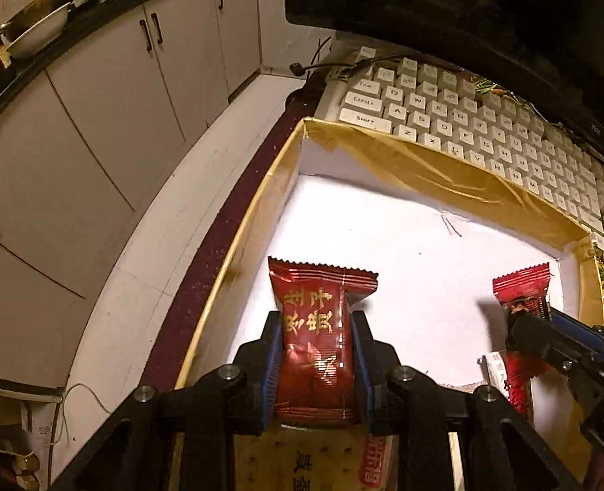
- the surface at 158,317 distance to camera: 33in.
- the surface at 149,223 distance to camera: 38in.
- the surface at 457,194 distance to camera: 6in.
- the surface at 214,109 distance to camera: 45in.
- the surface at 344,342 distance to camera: 4in.
